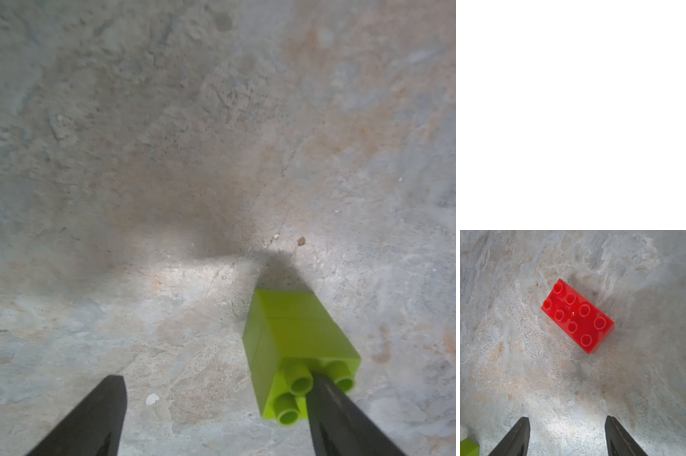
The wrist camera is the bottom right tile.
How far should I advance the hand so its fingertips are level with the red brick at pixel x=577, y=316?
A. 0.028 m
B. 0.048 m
B
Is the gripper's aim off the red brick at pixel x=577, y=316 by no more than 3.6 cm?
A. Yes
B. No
B
